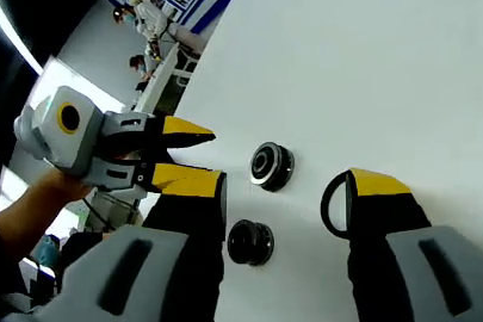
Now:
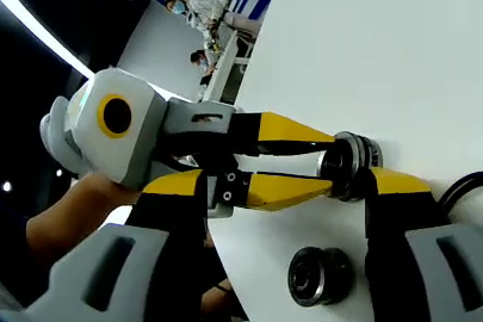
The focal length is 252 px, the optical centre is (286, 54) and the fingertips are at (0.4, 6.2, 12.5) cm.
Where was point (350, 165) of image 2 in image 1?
[271, 166]
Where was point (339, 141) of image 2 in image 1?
[265, 148]
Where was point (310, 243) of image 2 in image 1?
[244, 217]
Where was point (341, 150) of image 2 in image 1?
[268, 153]
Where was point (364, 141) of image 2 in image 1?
[282, 150]
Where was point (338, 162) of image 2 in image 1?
[265, 161]
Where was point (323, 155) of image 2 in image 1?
[256, 156]
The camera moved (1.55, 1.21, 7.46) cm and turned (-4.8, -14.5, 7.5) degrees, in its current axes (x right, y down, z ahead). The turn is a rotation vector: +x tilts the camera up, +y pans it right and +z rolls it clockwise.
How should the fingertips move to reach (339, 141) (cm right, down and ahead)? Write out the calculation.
Match in image 1: (265, 148)
Lens distortion: too large to triangulate
Estimated depth ≈ 14.0 cm
Right of the camera ≈ 3.1 cm
Down from the camera ≈ 5.1 cm
Offset = (right, down, depth) - fingertips = (3.1, 5.1, 14.0) - (0.4, 6.2, 12.5) = (2.7, -1.1, 1.5) cm
If I closed now, would that point be between the fingertips? maybe
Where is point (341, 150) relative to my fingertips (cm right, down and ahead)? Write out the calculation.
Match in image 1: (268, 153)
Lens distortion: too large to triangulate
Estimated depth ≈ 13.3 cm
Right of the camera ≈ 3.1 cm
Down from the camera ≈ 5.5 cm
Offset = (right, down, depth) - fingertips = (3.1, 5.5, 13.3) - (0.4, 6.2, 12.5) = (2.7, -0.7, 0.8) cm
If I closed now, would that point be between the fingertips? maybe
